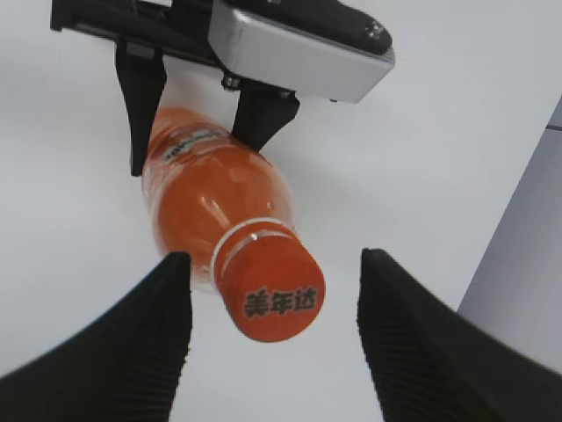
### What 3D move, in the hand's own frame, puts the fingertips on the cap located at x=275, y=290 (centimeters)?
Left by 0.1 cm, down by 0.1 cm, back by 0.1 cm.

